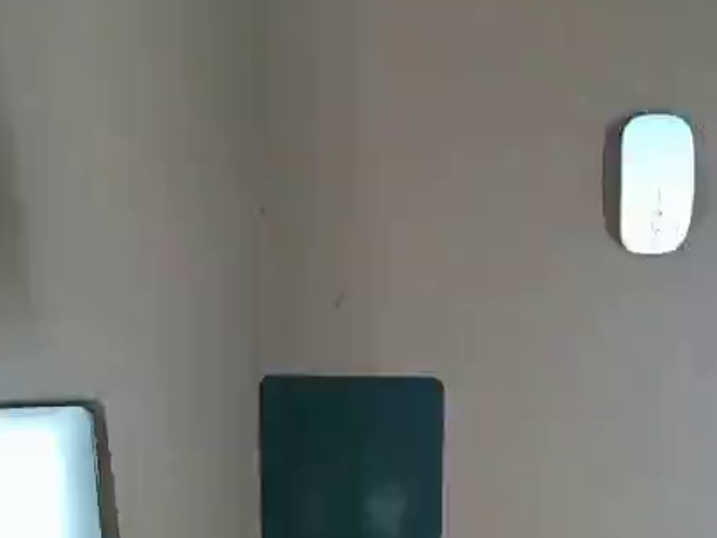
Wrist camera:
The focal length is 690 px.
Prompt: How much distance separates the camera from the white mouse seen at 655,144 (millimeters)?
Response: Approx. 553mm

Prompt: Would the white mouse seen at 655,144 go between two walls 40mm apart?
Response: No

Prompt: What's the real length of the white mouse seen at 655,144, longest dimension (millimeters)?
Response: Approx. 113mm

